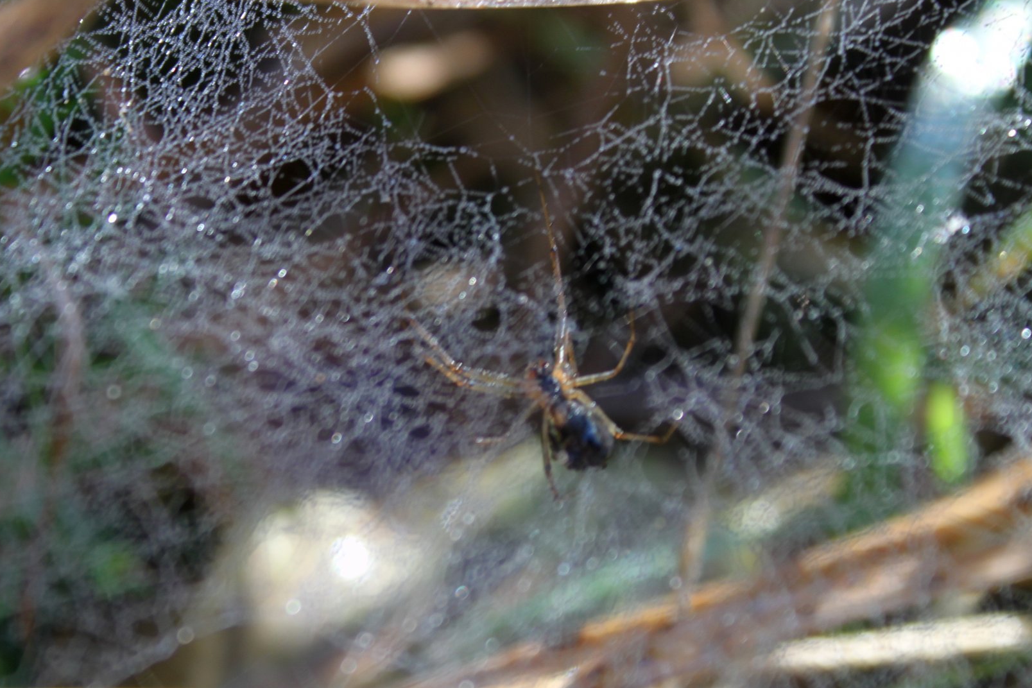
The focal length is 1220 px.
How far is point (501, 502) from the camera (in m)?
0.071
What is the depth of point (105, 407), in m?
0.072
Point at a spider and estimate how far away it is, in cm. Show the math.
Pixel: (551, 393)
Edge pixels: (412, 319), (662, 442)
Apparent size = √((662 − 412)² + (442 − 319)²) = 279 px
Real size ≈ 1.4 cm
Distance = focal length × real size / apparent size = 1220 × 1.4 / 279 = 6.1 cm
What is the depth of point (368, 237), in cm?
6.4
